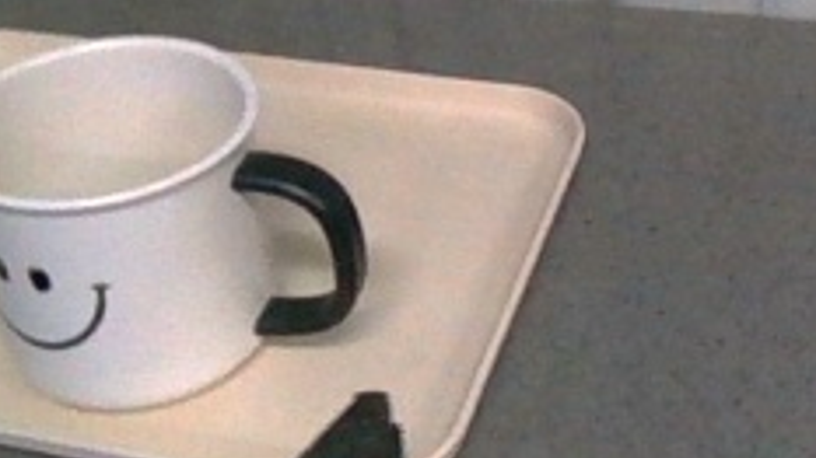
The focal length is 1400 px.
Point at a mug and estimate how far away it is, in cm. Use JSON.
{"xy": [99, 159], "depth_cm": 47.4}
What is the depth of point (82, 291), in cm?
40.7
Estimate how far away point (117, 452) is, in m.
0.416
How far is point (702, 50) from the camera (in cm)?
65.2
